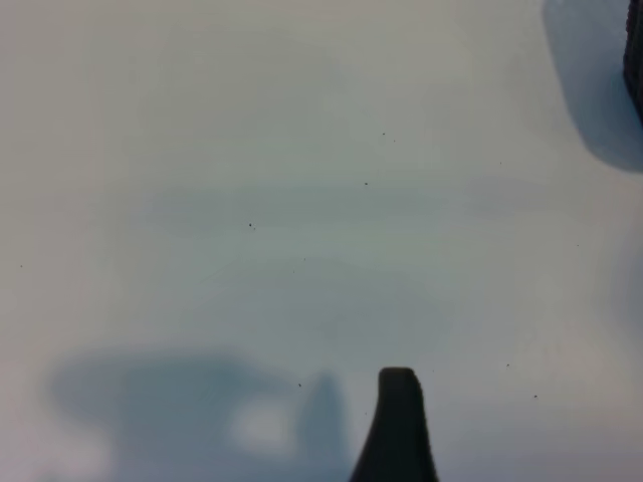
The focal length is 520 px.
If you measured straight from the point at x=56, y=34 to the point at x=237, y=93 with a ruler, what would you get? about 0.164 m
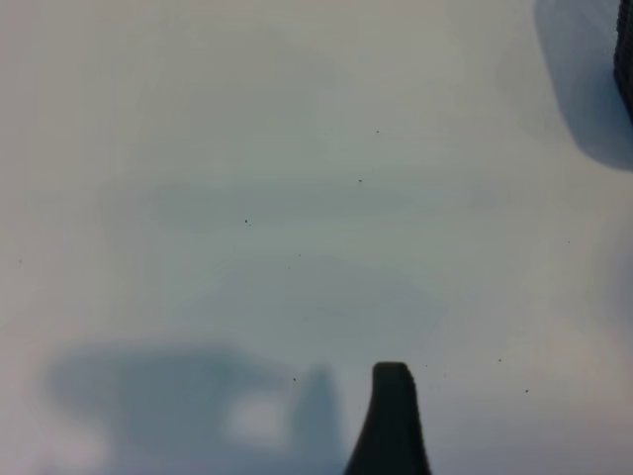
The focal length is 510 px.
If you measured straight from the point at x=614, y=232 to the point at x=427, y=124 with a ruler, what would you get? about 0.148 m
